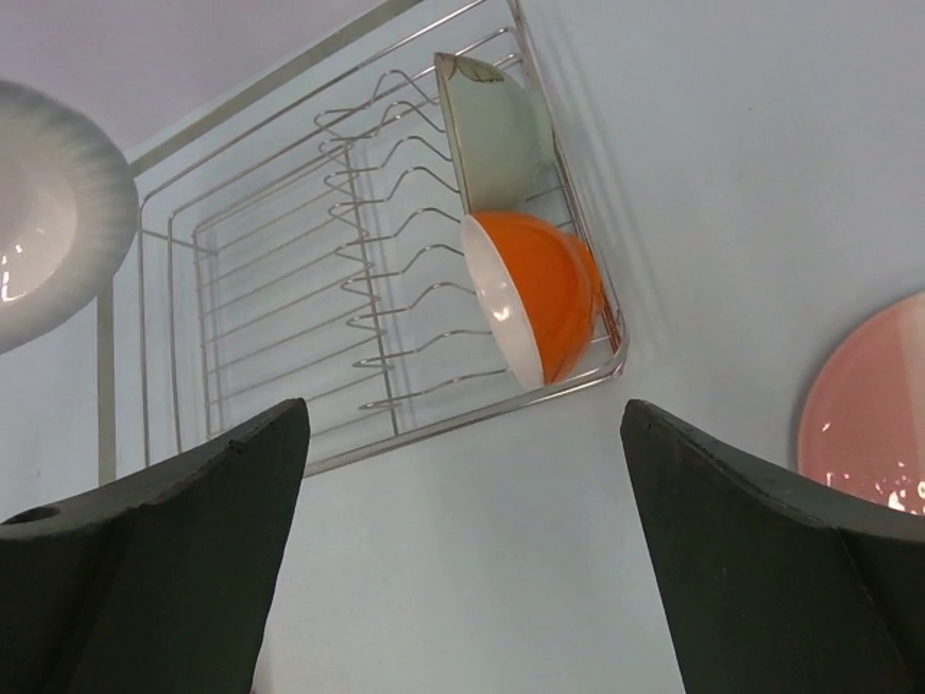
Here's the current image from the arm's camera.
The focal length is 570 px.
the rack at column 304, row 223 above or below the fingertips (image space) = above
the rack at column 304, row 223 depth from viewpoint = 54.0 centimetres
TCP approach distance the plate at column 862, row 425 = 8.5 centimetres
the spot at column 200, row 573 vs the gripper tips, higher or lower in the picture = lower
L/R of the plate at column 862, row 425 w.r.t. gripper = right
